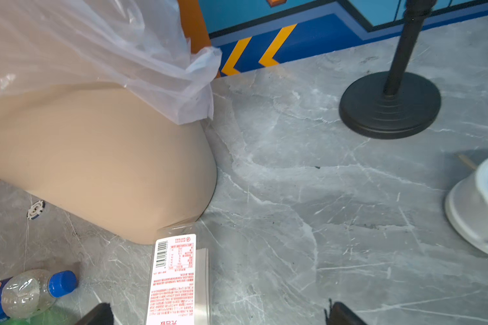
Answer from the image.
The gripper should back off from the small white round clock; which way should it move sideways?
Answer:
Left
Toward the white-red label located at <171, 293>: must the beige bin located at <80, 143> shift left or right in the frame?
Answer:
Right
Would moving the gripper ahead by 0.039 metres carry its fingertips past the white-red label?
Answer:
Nope
